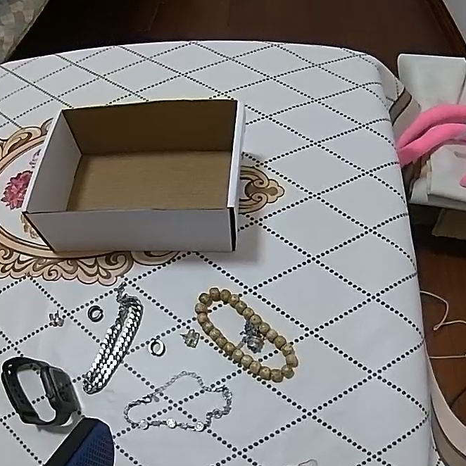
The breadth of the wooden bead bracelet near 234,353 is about 41 mm.
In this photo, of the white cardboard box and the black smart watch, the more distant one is the white cardboard box.
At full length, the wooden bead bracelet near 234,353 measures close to 98 mm.
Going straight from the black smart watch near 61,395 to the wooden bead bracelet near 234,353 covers 144 mm.
